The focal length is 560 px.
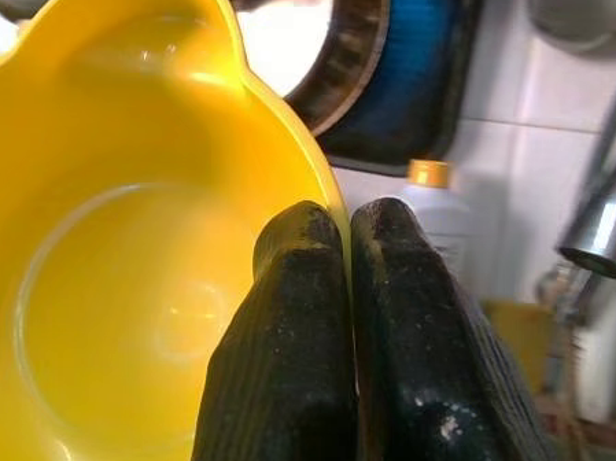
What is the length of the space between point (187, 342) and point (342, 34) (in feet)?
1.36

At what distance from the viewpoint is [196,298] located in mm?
151

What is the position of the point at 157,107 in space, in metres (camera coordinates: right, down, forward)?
(-0.041, -0.033, 0.148)

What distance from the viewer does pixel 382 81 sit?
21.01 inches

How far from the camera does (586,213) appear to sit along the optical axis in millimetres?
374

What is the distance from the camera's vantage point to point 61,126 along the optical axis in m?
0.15

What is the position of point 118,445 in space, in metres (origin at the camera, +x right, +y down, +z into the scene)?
(-0.049, 0.055, 0.145)

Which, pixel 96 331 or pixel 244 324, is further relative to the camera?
pixel 96 331

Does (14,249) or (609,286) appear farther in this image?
(609,286)

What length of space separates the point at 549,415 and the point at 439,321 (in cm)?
55.0

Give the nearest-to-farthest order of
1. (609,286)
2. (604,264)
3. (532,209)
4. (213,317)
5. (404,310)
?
(404,310)
(213,317)
(604,264)
(609,286)
(532,209)

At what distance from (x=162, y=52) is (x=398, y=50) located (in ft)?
1.39

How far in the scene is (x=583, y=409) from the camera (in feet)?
1.74

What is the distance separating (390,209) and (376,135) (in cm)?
47.4

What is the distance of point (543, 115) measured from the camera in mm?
561

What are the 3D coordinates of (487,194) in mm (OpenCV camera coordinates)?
(187, -39, 581)

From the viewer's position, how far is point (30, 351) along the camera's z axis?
0.497 feet

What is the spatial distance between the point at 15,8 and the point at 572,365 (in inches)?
26.11

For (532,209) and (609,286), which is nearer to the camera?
(609,286)

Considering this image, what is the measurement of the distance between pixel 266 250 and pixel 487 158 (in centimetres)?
53.3

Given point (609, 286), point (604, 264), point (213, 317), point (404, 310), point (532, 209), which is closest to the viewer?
point (404, 310)

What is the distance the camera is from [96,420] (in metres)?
0.15

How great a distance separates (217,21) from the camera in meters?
0.13
